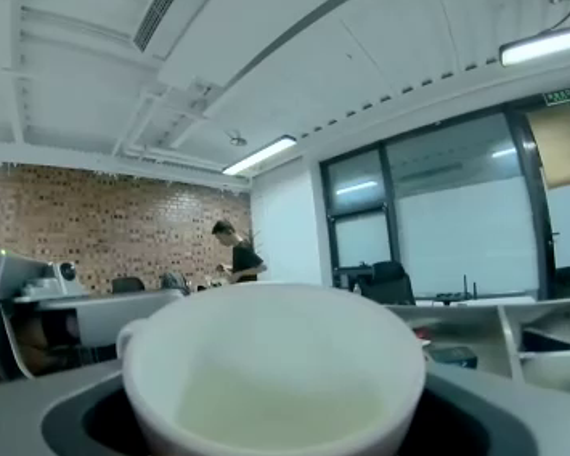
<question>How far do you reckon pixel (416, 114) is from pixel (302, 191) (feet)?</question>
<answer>6.1</answer>
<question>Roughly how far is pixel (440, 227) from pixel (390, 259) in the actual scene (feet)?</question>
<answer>2.4</answer>
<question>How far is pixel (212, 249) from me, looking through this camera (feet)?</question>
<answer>12.3</answer>
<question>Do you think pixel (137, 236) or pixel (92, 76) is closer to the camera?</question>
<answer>pixel (92, 76)</answer>
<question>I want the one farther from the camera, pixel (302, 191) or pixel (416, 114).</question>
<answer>pixel (302, 191)</answer>
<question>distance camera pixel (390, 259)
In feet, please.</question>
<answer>9.7</answer>
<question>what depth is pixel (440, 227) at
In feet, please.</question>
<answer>8.6</answer>
